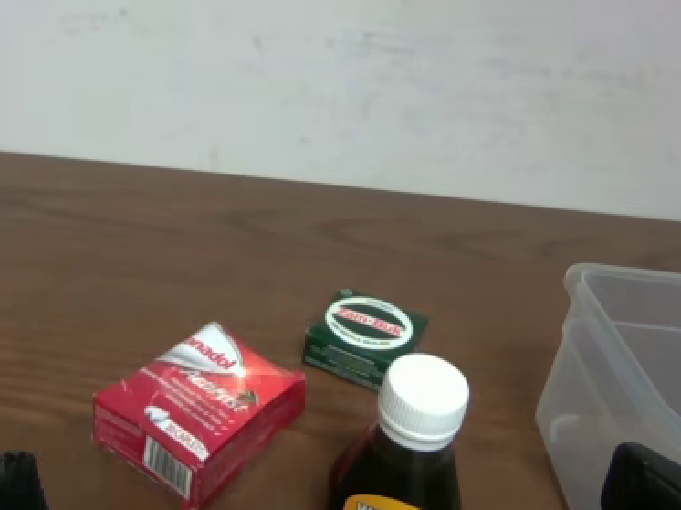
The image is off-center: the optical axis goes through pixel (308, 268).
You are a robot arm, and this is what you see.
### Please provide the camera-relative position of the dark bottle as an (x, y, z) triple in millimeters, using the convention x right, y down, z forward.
[30, 89, 221]

